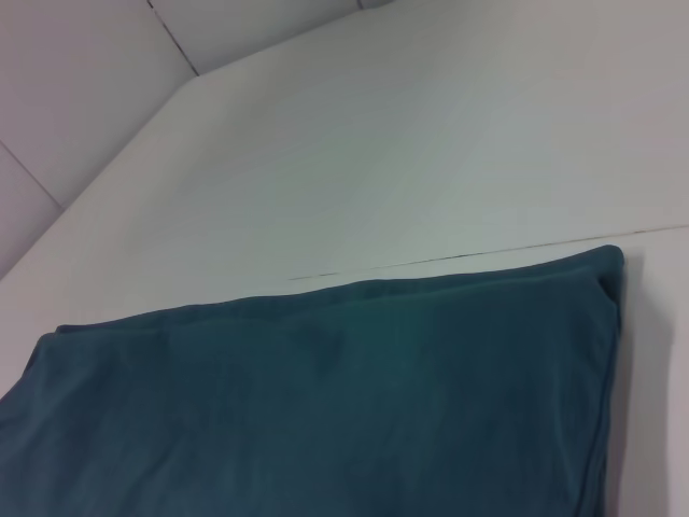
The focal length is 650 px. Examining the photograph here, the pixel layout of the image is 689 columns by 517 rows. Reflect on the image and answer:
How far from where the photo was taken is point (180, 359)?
515 millimetres

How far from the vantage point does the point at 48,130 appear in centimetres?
100.6

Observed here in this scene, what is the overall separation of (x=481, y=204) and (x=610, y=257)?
4.95 inches

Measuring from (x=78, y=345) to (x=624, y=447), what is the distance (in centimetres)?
50.1

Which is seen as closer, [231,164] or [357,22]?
[231,164]

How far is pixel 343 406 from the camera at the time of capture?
0.39m

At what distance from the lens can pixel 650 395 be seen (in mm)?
303

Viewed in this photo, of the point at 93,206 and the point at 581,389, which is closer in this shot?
the point at 581,389

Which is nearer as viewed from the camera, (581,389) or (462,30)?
(581,389)

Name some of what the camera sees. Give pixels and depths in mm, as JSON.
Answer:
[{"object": "blue shirt", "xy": [323, 409], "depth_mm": 393}]

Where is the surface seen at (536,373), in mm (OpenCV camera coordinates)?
(96, 58, 338)

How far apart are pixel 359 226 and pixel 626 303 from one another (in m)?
0.24

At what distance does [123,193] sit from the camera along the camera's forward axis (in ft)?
3.04

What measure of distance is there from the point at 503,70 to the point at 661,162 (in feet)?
0.79

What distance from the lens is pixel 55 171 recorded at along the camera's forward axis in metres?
1.01

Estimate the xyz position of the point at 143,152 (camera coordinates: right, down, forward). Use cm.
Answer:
(-32.2, -17.0, 102.4)

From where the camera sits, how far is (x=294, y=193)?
65.1cm

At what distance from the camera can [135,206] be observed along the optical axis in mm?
859
